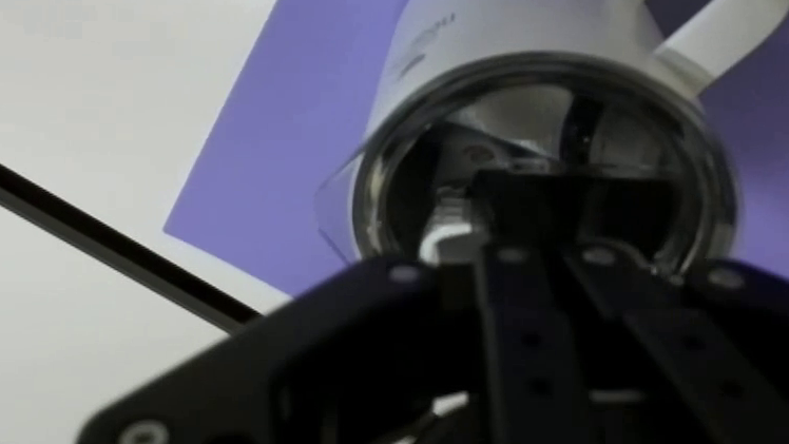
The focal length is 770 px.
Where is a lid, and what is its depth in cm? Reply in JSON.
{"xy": [550, 114], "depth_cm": 17.1}
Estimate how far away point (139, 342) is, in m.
0.35
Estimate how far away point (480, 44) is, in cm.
16.4
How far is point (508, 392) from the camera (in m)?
0.09
